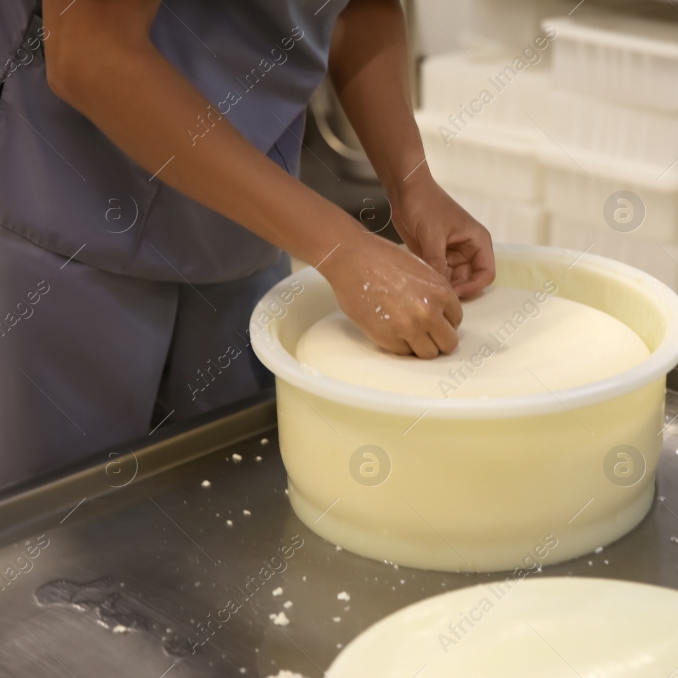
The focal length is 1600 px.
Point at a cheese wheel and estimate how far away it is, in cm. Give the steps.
Location: (485, 351)
Edges: (299, 360), (641, 342)
Apparent size = sqrt((641 - 299)^2 + (360 - 342)^2) = 342 px
Physical size: about 29.2 cm
Distance = focal length * physical size / apparent size = 1600 * 29.2 / 342 = 136.6 cm
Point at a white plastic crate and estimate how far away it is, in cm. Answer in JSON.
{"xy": [643, 61], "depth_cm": 261.4}
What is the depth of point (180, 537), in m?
1.340
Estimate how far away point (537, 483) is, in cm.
127.2
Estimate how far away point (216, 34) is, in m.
1.461
